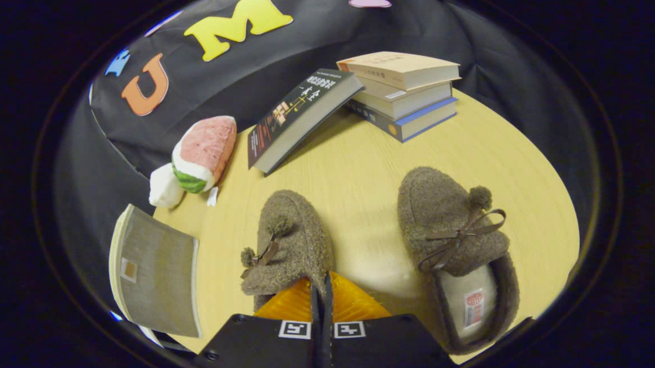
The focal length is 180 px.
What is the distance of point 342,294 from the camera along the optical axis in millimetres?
98

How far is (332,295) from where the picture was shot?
0.10 metres

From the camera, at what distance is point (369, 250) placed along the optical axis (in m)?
0.18

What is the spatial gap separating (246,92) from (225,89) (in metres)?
0.09

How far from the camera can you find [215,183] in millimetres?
369

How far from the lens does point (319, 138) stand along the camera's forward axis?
0.37 m

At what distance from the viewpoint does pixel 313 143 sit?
1.209 ft

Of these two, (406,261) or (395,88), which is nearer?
(406,261)

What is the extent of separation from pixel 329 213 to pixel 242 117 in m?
0.59

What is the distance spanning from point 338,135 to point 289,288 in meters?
0.32

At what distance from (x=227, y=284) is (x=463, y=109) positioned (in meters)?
0.61

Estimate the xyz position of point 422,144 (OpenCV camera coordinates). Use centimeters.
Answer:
(15.7, -7.8, 26.7)

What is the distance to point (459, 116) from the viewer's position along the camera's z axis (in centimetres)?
28.7

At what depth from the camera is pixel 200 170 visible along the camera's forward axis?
1.064ft

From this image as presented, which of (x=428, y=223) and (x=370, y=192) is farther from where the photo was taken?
(x=370, y=192)

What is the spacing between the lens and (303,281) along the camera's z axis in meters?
0.12

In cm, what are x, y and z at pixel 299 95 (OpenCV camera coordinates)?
(-5.7, -20.7, 32.7)

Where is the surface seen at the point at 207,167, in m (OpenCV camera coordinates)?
(-0.266, -0.046, 0.341)

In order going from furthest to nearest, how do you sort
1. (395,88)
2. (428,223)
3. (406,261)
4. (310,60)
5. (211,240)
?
(310,60), (211,240), (395,88), (406,261), (428,223)

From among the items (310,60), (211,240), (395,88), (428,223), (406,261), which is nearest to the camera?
(428,223)

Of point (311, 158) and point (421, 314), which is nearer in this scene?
point (421, 314)

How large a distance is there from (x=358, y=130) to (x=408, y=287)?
0.32 meters
